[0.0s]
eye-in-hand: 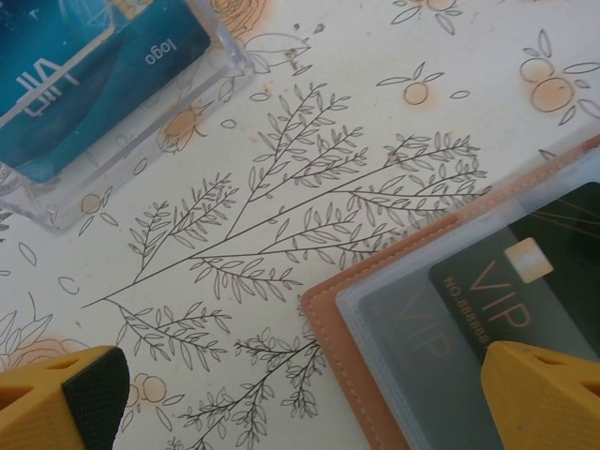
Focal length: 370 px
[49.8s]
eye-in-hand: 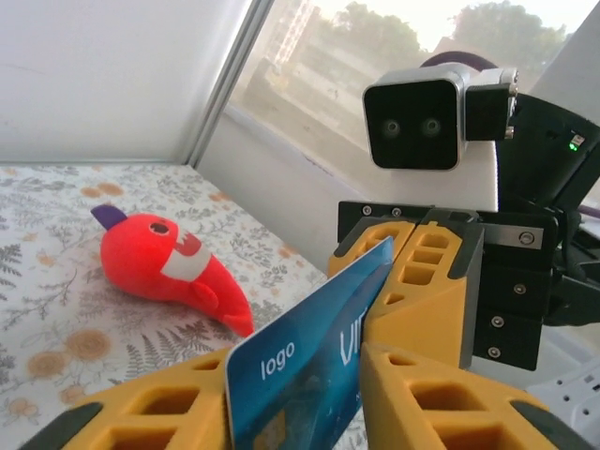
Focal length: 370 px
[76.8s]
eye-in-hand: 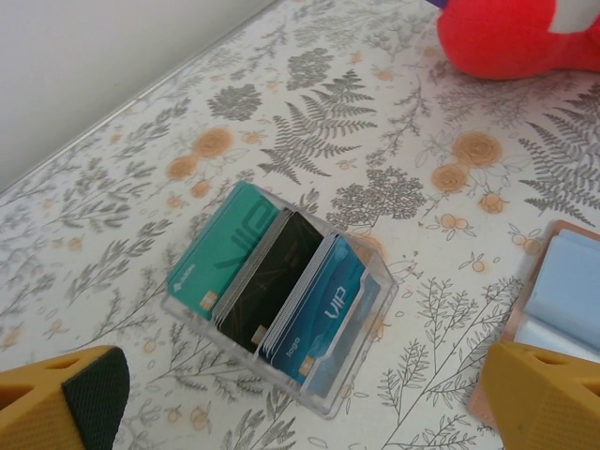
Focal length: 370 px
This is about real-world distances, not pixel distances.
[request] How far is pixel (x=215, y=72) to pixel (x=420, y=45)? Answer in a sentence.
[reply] Measured point to point, pixel (x=215, y=72) and pixel (x=420, y=45) are 9.3 inches apart.
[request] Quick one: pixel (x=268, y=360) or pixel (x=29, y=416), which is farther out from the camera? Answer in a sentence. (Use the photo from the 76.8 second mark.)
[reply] Ranking pixel (x=29, y=416) and pixel (x=268, y=360) by depth, the farther comes out as pixel (x=268, y=360).
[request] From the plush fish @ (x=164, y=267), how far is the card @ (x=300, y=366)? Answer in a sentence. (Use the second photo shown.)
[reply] From the plush fish @ (x=164, y=267) to the card @ (x=300, y=366) it is 13.9 inches.
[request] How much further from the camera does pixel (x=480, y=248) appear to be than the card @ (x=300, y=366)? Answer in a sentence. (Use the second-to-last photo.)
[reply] The depth of pixel (x=480, y=248) exceeds that of the card @ (x=300, y=366) by 2.5 inches.
